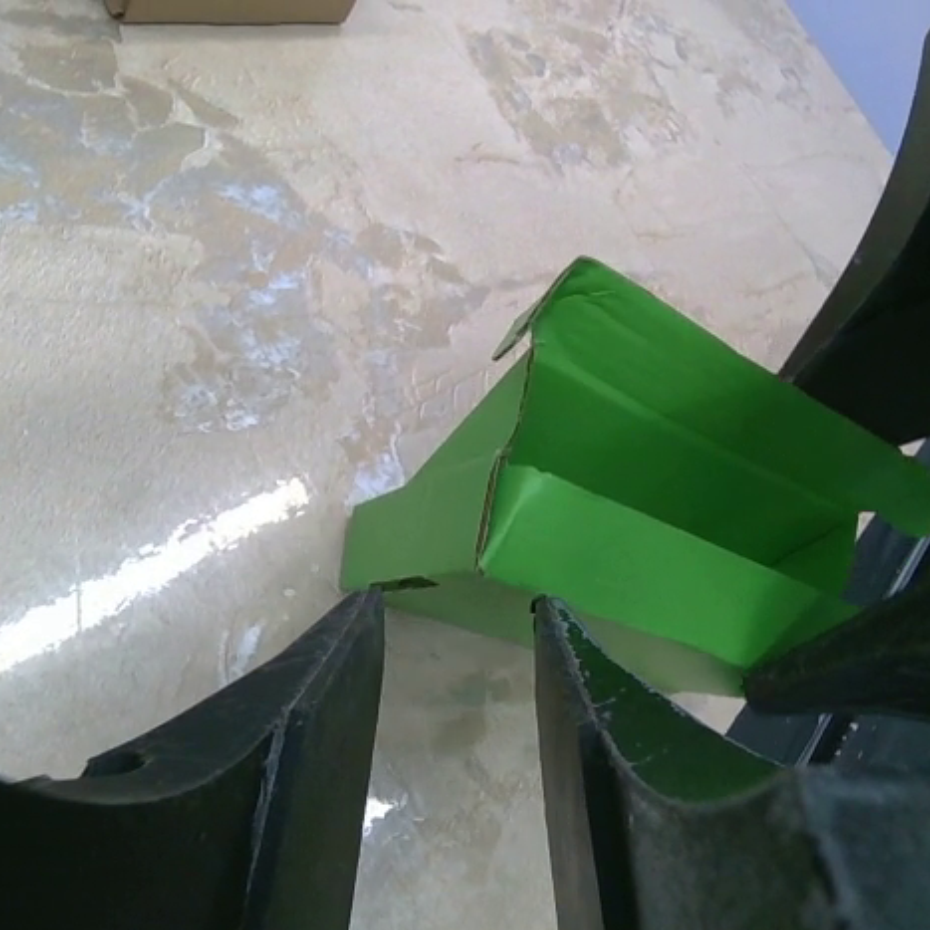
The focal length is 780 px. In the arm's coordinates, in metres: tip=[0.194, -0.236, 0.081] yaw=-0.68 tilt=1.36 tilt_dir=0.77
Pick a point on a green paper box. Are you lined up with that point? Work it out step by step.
Green paper box: at (640, 476)
Spot straight below the gripper: (328, 689)
Gap right in the image ≈ 0.055 m
Gap up in the image ≈ 0.048 m
Image right, in the arm's axes = (cos(yaw), sin(yaw)) = (cos(-0.68), sin(-0.68)) = (0.778, -0.629)
Image up, in the arm's axes = (-sin(yaw), cos(yaw)) = (0.629, 0.778)
Move = gap right × image right + gap up × image up = 0.055 × (0.778, -0.629) + 0.048 × (0.629, 0.778) = (0.073, 0.003) m
Target = tip + move = (0.194, -0.236) + (0.073, 0.003) = (0.267, -0.233) m
Distance to move = √(0.073² + 0.003²) = 0.073 m
Lined up (within 0.02 m)? 0.073 ≥ 0.02, so no
